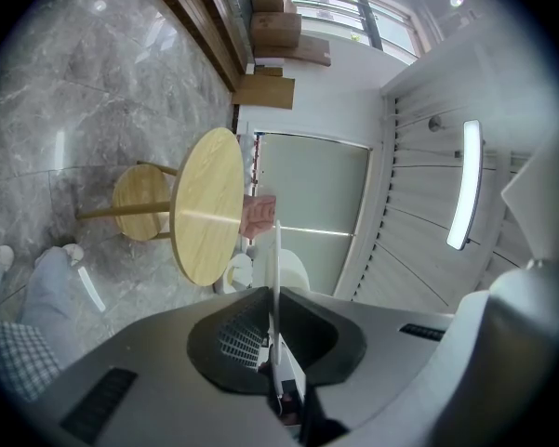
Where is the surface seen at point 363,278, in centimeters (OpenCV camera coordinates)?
(179.1, 117.8, 267.7)

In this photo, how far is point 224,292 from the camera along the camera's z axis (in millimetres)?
2027

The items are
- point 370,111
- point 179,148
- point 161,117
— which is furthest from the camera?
point 370,111

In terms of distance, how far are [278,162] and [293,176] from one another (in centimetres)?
35.8

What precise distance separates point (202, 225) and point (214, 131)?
270 mm

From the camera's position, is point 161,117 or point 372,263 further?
point 372,263

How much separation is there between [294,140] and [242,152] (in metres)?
0.95

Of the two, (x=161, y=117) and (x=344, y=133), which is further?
(x=344, y=133)

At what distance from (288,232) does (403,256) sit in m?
1.98

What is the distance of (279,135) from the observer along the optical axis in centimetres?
220.1

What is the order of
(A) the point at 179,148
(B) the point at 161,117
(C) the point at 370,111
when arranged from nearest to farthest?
(B) the point at 161,117, (A) the point at 179,148, (C) the point at 370,111

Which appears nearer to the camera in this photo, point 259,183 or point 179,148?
point 179,148

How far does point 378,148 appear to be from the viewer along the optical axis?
6.934 ft

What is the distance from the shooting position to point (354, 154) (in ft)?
7.57

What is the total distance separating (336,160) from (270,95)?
1596mm

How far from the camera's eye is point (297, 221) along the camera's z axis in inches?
103.87

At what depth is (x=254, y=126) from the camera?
2.01 meters

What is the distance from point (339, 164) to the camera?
7.722 ft

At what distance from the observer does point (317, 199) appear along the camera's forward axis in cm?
252.8

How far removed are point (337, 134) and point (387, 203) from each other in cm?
153.7

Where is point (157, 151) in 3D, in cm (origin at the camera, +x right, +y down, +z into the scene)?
(-88.2, -52.0, 75.0)

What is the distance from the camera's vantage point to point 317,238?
274.1 centimetres

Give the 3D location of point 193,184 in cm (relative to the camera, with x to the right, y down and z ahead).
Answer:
(-20.3, -9.3, 29.4)
